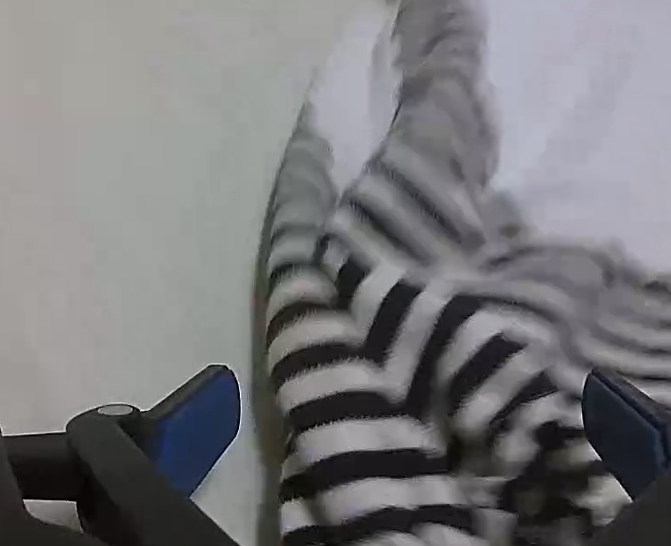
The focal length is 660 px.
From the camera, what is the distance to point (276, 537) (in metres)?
0.196

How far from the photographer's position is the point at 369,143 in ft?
0.920

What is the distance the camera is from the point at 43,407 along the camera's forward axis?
0.191 meters

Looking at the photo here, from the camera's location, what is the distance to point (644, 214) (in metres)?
0.309

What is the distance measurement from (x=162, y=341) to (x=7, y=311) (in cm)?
5.5

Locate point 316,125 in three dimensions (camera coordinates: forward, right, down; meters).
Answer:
(0.276, -0.008, -0.063)

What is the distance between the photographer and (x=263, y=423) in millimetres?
213

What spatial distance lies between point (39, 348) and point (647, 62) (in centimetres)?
38.7

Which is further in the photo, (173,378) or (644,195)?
(644,195)

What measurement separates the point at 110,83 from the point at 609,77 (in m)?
0.278

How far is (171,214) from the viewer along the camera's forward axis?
23.8 cm

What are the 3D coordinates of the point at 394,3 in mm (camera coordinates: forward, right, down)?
(339, 30, -148)

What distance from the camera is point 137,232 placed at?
0.756ft

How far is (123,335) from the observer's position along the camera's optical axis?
8.36 inches

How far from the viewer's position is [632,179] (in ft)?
1.041

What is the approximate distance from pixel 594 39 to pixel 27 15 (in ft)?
1.058

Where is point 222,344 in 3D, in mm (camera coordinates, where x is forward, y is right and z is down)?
(224, -39, 25)

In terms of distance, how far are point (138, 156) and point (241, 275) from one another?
6.2 cm

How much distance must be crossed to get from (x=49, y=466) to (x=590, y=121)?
316mm

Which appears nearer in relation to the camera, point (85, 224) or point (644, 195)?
point (85, 224)
